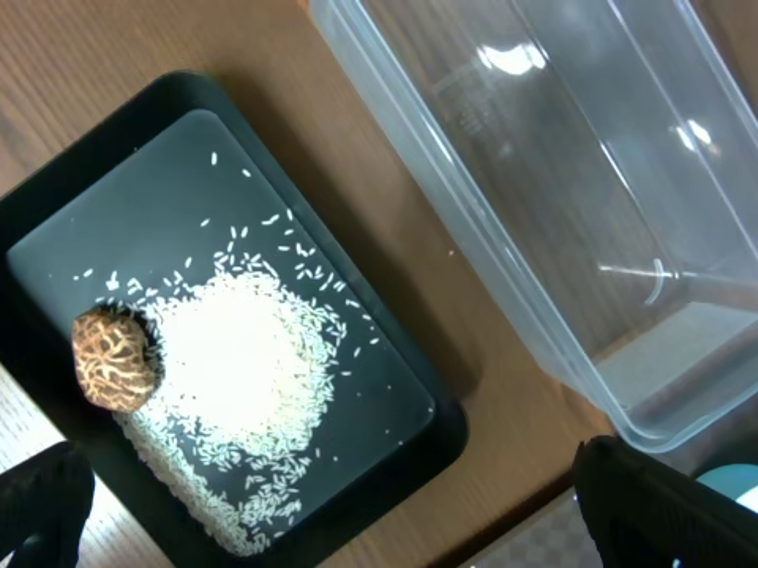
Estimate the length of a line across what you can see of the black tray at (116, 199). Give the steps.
Actual size ~ 28.5 cm
Opposite edges: (56, 158), (348, 539)
Size in pixels = sqrt((348 - 56)**2 + (539 - 158)**2) = 480 px
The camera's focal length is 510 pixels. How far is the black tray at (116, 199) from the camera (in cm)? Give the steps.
Depth = focal length * actual size / size in pixels = 510 * 28.5 / 480 = 30.3 cm
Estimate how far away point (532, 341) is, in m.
0.31
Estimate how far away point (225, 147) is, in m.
0.31
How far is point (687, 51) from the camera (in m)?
0.24
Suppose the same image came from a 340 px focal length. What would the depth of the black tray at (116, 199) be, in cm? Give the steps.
Depth = focal length * actual size / size in pixels = 340 * 28.5 / 480 = 20.2 cm
